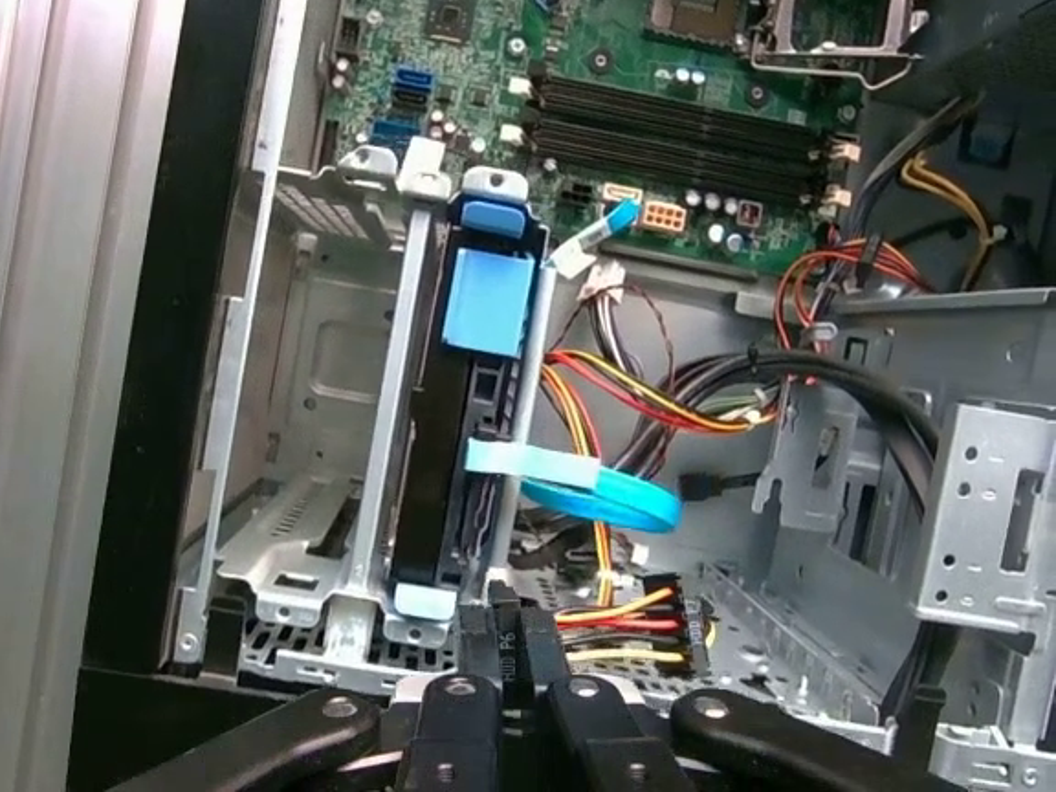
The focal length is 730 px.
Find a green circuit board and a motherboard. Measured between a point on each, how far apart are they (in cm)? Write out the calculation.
Green circuit board: at (475, 48), depth ≈ 33.1 cm
Motherboard: at (569, 48), depth ≈ 33.3 cm
Gap across the image ≈ 4.3 cm
Depth gap = 33.3 - 33.1 = 0.2 cm
Distance = sqrt(gap across the image^2 + depth gap^2) = sqrt(4.3^2 + 0.2^2) = 4.3 cm
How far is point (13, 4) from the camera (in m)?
0.340
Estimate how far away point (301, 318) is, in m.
0.347
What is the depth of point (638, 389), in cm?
28.3
